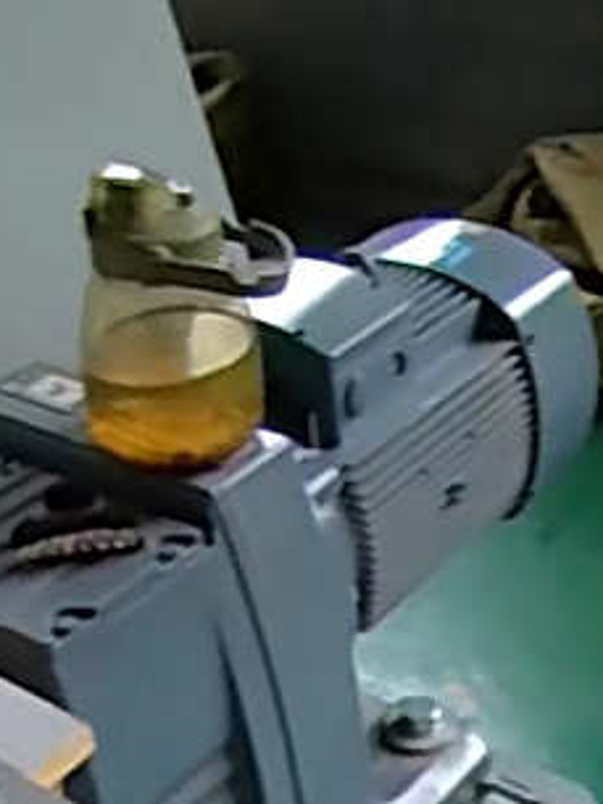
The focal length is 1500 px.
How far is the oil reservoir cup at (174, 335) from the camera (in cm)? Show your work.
Opposite edges: (166, 176), (166, 471)
Real size ≈ 19.1 cm
Apparent size = 471 - 176 = 295 px
Depth = focal length · real size / apparent size = 1500 · 19.1 / 295 = 97.1 cm
